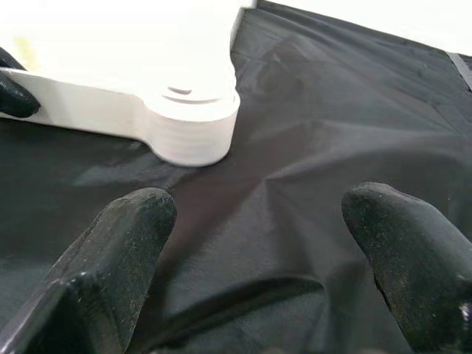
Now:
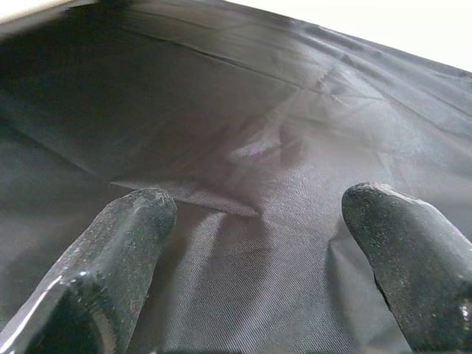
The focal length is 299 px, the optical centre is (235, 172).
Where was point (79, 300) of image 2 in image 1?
on the gripper
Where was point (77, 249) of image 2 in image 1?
on the gripper
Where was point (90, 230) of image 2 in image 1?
on the gripper
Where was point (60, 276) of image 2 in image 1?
on the gripper
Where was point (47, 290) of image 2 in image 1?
on the gripper
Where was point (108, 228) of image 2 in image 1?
on the gripper
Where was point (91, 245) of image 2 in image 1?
on the gripper
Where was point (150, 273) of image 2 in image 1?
on the gripper
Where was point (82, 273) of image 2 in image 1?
on the gripper
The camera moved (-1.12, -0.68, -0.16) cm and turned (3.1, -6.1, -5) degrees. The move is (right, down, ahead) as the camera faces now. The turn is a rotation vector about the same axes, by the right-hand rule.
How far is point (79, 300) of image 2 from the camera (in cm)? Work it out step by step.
Same point in image 1: it moves with the camera, so can't triangulate
Estimated depth ≈ 5.6 cm
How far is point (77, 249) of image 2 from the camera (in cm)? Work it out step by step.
Same point in image 1: it moves with the camera, so can't triangulate
Estimated depth ≈ 6.3 cm
